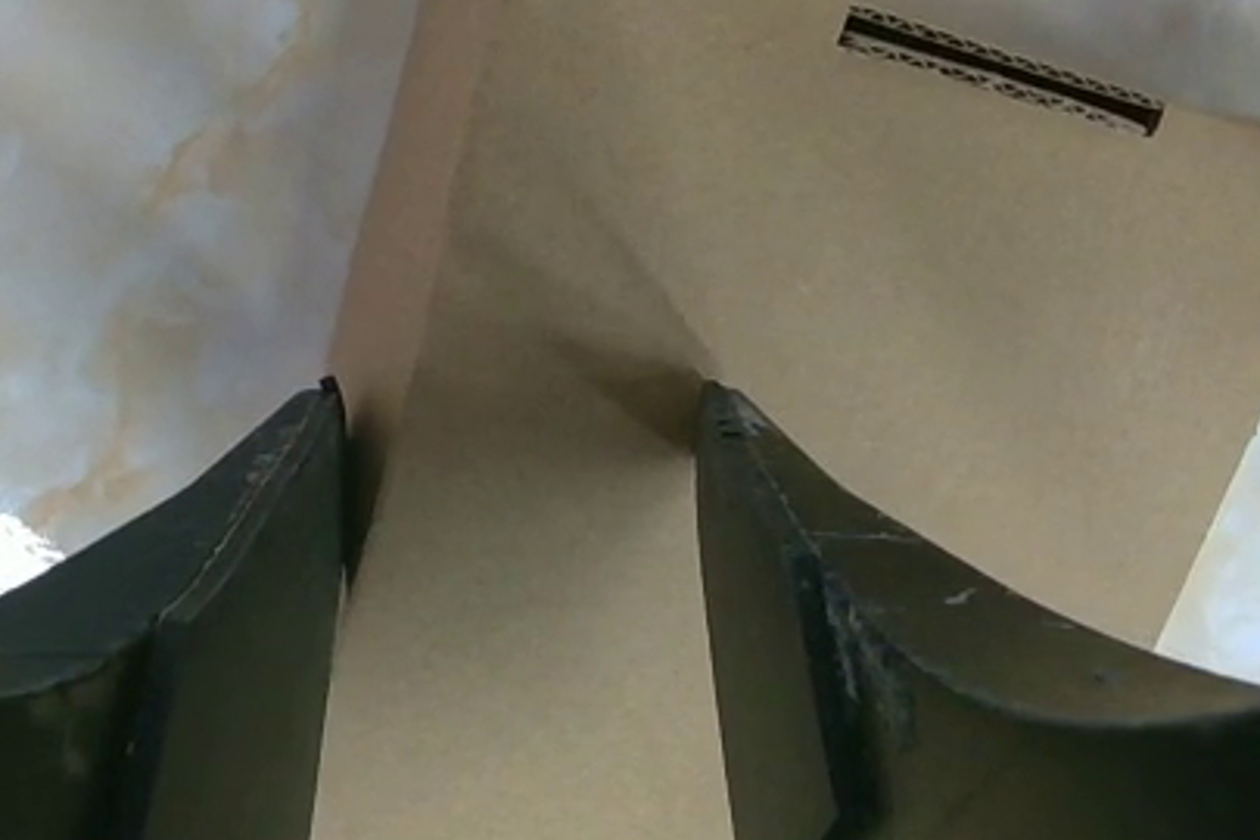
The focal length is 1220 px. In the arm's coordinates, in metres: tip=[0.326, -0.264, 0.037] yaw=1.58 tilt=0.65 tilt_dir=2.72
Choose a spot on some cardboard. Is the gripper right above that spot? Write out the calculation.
Cardboard: pixel (1012, 287)
Where the gripper would land: (521, 422)
Gap right in the picture ≈ 0.063 m
Gap up in the picture ≈ 0.013 m
Picture right, in the arm's axes = (cos(yaw), sin(yaw)) = (cos(1.58), sin(1.58)) = (-0.009, 1.000)
Picture up, in the arm's axes = (-sin(yaw), cos(yaw)) = (-1.000, -0.009)
Move = gap right · picture right + gap up · picture up = 0.063 · (-0.009, 1.000) + 0.013 · (-1.000, -0.009) = (-0.014, 0.063) m
Goal = tip + move = (0.326, -0.264) + (-0.014, 0.063) = (0.312, -0.201) m
Length of the move = √((-0.014)² + 0.063²) = 0.065 m
Lined up (within 0.02 m)? 0.065 ≥ 0.02, so no
